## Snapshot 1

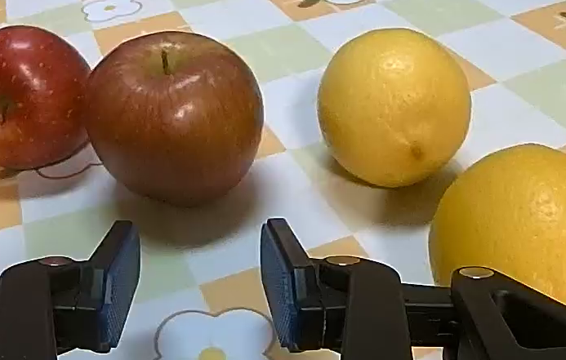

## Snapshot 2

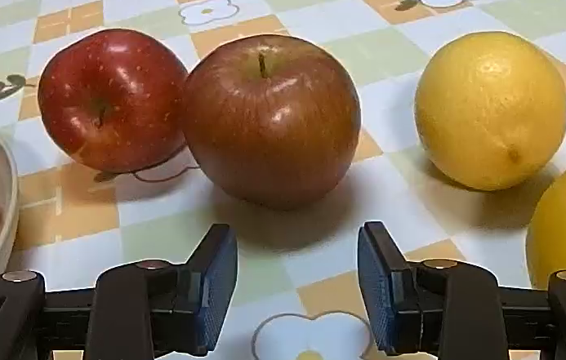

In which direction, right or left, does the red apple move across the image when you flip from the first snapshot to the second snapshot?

Right.

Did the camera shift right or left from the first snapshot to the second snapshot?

Left.

